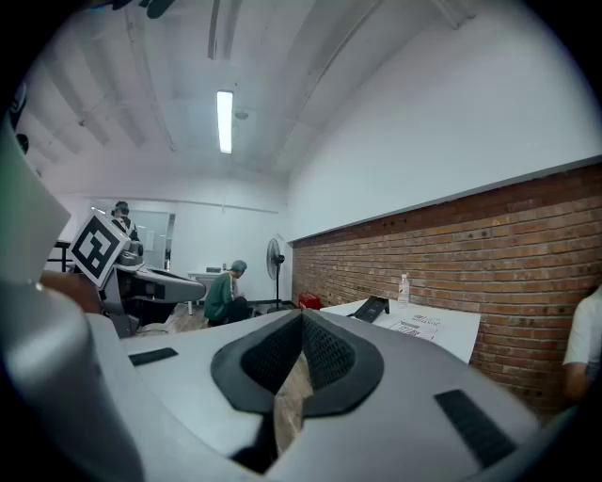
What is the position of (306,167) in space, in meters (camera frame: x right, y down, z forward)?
(0.090, -1.370, 2.486)

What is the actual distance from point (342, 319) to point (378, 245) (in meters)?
1.29

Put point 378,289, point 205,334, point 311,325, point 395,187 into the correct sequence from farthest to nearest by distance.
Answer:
point 378,289
point 395,187
point 311,325
point 205,334

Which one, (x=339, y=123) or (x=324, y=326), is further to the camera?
(x=339, y=123)

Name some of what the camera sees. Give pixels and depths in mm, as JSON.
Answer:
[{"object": "telephone", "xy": [372, 307], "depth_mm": 711}]

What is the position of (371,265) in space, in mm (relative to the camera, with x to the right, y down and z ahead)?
(656, 242, 1249)

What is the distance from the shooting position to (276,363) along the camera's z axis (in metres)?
0.07

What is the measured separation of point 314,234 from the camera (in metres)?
2.14

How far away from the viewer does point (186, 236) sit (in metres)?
2.50

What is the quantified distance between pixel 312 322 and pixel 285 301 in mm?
3314

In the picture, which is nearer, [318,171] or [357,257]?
[357,257]

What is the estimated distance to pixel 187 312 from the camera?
2.11 m

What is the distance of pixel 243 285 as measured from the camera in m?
2.85

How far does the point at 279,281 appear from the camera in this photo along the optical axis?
3148mm

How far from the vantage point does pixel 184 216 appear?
2.52m

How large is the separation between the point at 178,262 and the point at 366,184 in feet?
11.43

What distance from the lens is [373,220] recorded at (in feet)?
4.12

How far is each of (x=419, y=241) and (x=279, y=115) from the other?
8.030ft
